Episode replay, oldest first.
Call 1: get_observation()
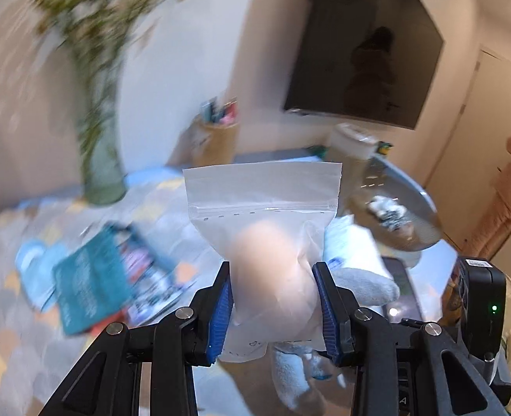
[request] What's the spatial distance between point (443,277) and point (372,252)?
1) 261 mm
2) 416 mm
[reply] 1
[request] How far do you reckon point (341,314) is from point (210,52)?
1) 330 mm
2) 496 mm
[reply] 2
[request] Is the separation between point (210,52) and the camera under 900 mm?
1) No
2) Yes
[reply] 2
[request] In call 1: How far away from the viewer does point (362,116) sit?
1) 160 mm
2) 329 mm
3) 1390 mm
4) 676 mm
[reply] 4
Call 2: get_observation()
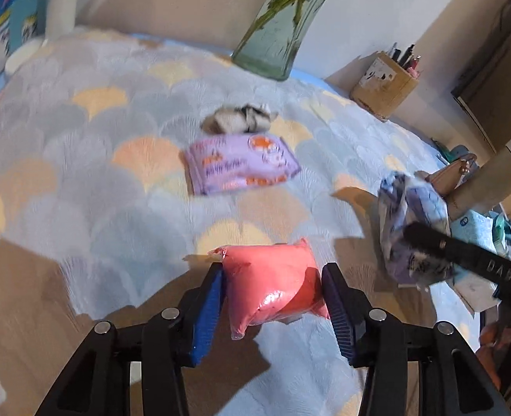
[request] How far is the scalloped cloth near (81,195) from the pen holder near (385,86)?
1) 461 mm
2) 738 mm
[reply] 1
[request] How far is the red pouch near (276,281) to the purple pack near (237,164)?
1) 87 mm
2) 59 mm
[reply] 1
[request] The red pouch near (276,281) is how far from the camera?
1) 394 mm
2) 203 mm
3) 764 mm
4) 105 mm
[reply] 4
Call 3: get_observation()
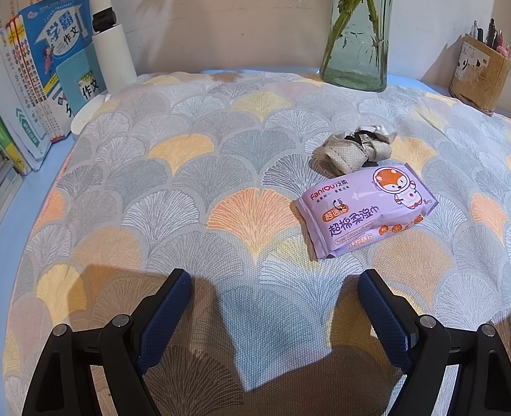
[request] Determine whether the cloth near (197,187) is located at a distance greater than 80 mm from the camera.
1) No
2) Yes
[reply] 2
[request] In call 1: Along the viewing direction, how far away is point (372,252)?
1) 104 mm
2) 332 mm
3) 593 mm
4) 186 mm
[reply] 2
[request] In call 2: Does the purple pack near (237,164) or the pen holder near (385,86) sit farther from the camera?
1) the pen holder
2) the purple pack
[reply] 1
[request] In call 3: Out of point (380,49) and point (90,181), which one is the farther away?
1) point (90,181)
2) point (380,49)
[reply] 2
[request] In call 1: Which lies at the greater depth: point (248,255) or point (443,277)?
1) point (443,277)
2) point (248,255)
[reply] 1
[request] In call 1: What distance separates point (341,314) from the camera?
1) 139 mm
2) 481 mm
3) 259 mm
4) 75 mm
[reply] 4
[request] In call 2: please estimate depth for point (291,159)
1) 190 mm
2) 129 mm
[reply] 1
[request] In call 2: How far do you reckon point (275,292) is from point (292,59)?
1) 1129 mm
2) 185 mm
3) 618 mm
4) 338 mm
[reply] 4
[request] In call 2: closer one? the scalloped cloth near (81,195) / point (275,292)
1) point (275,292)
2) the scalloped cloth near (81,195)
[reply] 1
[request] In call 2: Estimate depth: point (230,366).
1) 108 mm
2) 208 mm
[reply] 1
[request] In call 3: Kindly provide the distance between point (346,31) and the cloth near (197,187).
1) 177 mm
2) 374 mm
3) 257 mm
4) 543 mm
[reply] 3
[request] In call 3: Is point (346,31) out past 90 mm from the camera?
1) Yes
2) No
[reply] 1
